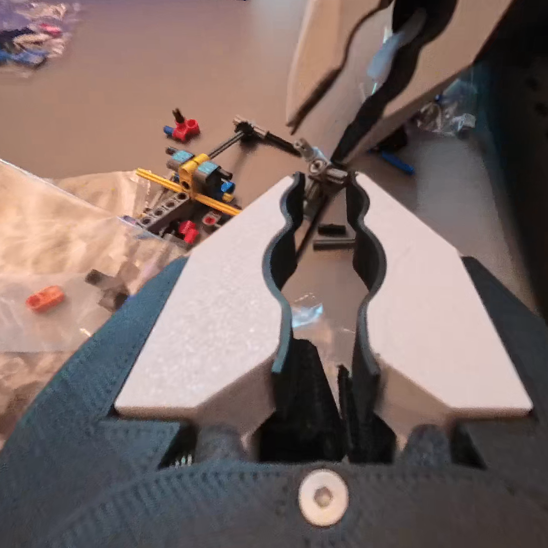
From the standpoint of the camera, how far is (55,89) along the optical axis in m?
0.284

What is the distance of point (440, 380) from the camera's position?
67 mm

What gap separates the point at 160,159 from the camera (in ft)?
0.842

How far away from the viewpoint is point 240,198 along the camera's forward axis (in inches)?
9.55

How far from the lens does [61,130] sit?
271mm

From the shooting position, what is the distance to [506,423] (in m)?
0.061

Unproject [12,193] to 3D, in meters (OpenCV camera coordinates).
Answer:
(-0.123, -0.042, 0.208)

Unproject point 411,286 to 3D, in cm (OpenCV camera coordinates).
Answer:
(3.0, 0.2, 8.4)

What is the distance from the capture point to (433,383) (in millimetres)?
66

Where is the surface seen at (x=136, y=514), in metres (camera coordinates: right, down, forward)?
(-0.015, 0.028, 0.055)

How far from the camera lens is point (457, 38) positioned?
0.131m

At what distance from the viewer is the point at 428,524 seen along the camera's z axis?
4.9 cm
